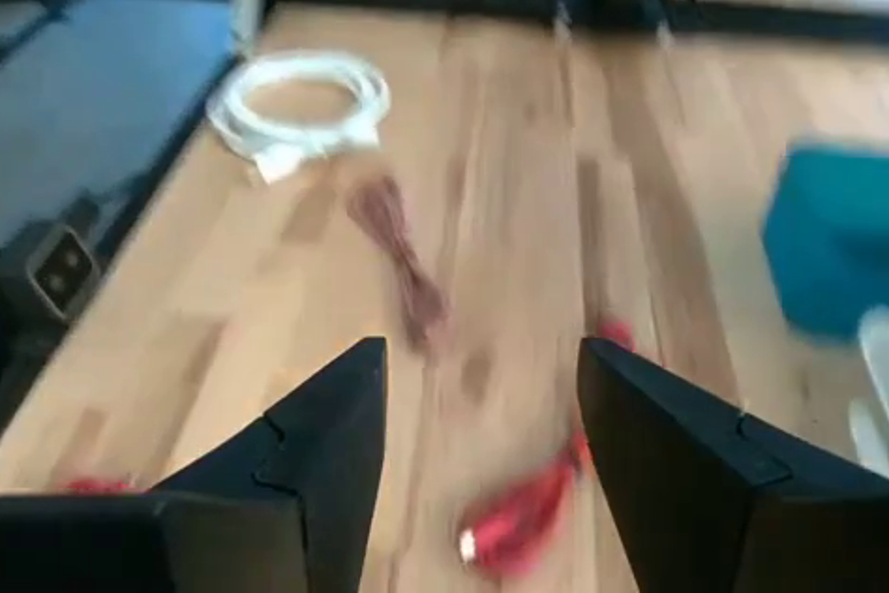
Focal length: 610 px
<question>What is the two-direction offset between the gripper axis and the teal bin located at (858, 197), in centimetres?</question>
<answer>The in-plane displacement from the gripper axis to the teal bin located at (858, 197) amounts to 29.0 centimetres right and 5.6 centimetres down.</answer>
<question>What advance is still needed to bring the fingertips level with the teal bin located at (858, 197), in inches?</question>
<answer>Looks like 12.6 inches.</answer>
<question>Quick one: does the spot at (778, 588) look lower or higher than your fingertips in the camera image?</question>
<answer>In the camera image, the spot at (778, 588) appears lower than the fingertips.</answer>
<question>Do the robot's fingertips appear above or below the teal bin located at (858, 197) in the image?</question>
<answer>In the image, the robot's fingertips are below the teal bin located at (858, 197).</answer>
